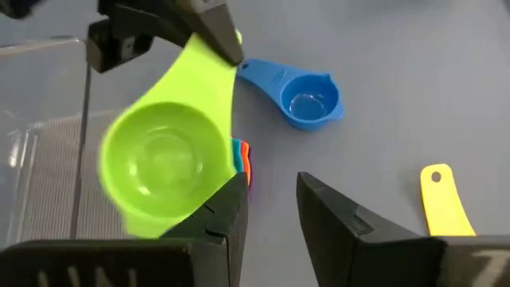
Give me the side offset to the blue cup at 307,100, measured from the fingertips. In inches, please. 1.9 inches to the right.
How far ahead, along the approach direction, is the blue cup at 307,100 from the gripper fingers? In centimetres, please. 18.4 centimetres.
